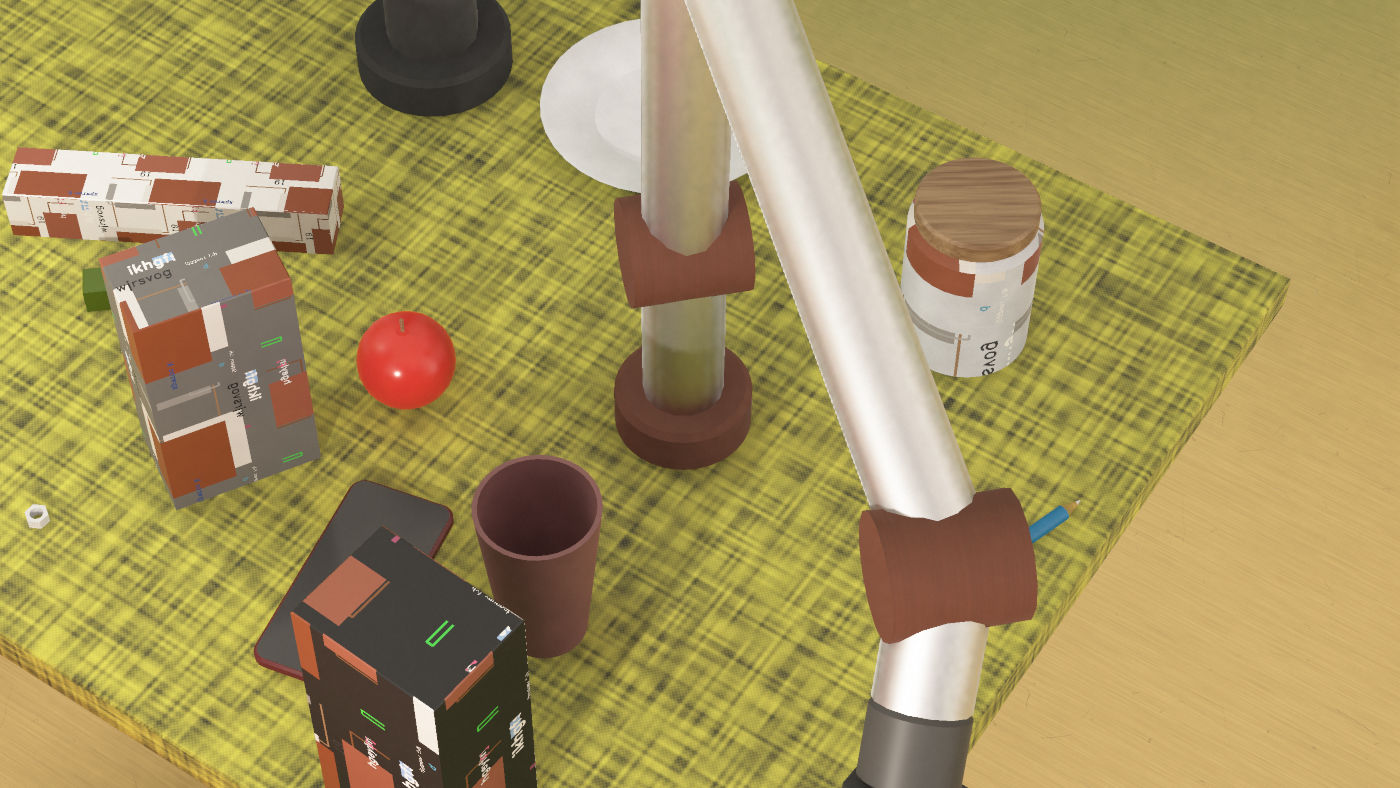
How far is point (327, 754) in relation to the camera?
1462 mm

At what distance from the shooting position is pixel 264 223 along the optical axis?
1.74 metres

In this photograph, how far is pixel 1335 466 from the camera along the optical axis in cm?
242.7

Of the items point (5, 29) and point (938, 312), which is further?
point (5, 29)

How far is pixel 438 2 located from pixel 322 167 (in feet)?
0.45

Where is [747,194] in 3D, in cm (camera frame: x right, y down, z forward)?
(3.2, -13.4, 179.2)

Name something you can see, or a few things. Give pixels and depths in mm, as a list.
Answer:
- box (213, 356): 1536 mm
- nut (34, 512): 1617 mm

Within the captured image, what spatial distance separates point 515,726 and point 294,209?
45.6 cm

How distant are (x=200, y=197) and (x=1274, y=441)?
112.5 cm

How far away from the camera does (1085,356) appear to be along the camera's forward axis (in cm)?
170.5

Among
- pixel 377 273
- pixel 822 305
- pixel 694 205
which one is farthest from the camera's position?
pixel 377 273

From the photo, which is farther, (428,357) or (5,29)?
(5,29)

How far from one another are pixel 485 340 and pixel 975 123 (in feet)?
3.61

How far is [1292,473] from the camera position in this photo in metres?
2.42

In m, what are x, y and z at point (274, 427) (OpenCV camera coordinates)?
(-0.257, 0.020, 1.607)

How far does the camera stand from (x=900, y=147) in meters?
1.82

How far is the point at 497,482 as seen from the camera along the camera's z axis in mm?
1505

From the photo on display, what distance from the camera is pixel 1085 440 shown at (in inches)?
65.45
